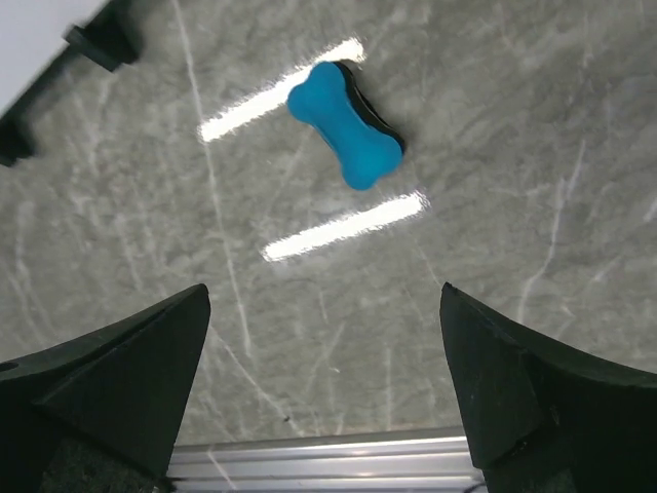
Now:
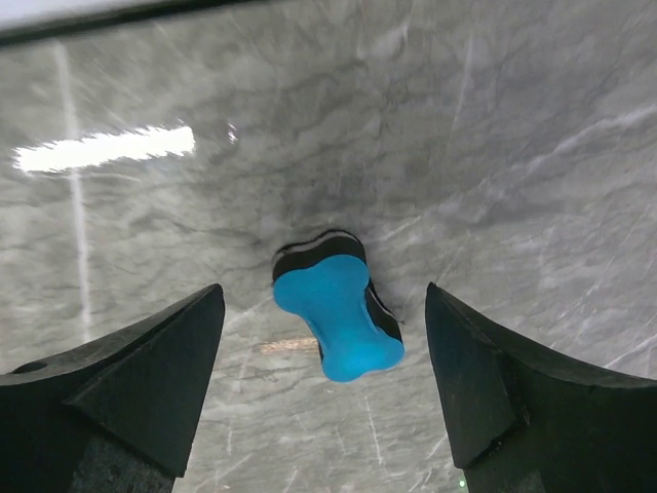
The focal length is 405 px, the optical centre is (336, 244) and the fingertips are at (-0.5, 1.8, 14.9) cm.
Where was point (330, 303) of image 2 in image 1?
[325, 106]
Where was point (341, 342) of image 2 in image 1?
[346, 142]
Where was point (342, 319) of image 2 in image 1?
[338, 119]
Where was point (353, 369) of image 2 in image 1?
[366, 173]
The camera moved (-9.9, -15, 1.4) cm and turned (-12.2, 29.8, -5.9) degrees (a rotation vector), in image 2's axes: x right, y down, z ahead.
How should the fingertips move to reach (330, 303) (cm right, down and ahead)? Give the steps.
Match in image 1: (325, 106)
Lens distortion: small
With the camera's turn undone = (325, 106) rotated by (12.2, -29.8, 5.9) degrees = (98, -50)
Shift in y = -50 - 303 = -353 px
Pixels from centre = -50 - 244 = -294 px
Depth = (focal length · move down - pixels from centre · move ahead) / shift = (405 · (-15) - (-294) · 1.4) / (-353) = (-6075 - (-411.6)) / (-353) = -5663.4 / (-353) = 16.0 cm
Right of the camera = (x - centre x) · depth / focal length = (330 - 336) · 16.0 / 405 = -0.2 cm
Down from the camera = (y - centre y) · depth / focal length = (303 - 244) · 16.0 / 405 = 2.3 cm
From the fingertips = (right, down, depth) - fingertips = (-0.2, 2.3, 16.0) - (-0.5, 1.8, 14.9) = (0.3, 0.5, 1.1) cm
Between the fingers? maybe
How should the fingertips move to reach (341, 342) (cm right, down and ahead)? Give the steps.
Match in image 1: (346, 142)
Lens distortion: small
With the camera's turn undone = (346, 142) rotated by (12.2, -29.8, 5.9) degrees = (126, 10)
Shift in y = 10 - 342 = -332 px
Pixels from centre = 10 - 244 = -234 px
Depth = (focal length · move down - pixels from centre · move ahead) / shift = (405 · (-15) - (-234) · 1.4) / (-332) = (-6075 - (-327.6)) / (-332) = -5747.4 / (-332) = 17.3 cm
Right of the camera = (x - centre x) · depth / focal length = (341 - 336) · 17.3 / 405 = 0.2 cm
Down from the camera = (y - centre y) · depth / focal length = (342 - 244) · 17.3 / 405 = 4.2 cm
From the fingertips = (right, down, depth) - fingertips = (0.2, 4.2, 17.3) - (-0.5, 1.8, 14.9) = (0.7, 2.4, 2.4) cm
Between the fingers? no
